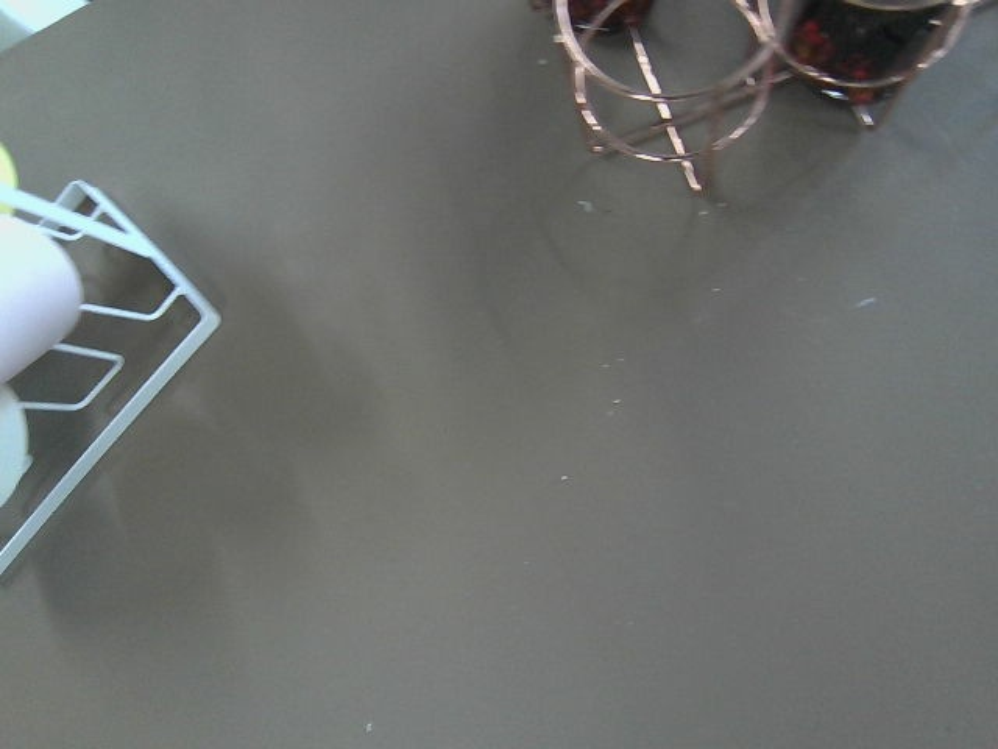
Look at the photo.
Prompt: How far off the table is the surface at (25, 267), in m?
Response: Around 0.12m

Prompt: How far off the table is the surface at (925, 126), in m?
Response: Around 0.00m

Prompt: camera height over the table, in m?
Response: Around 0.38m

